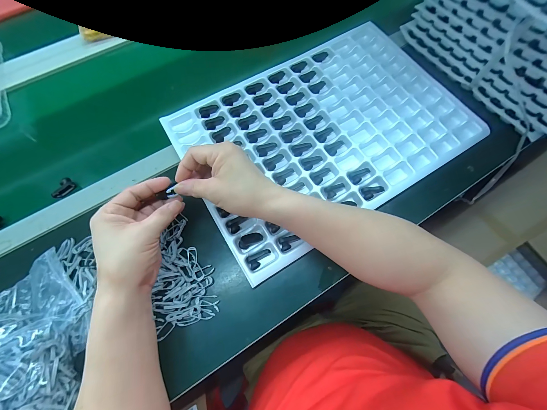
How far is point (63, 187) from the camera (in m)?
0.376
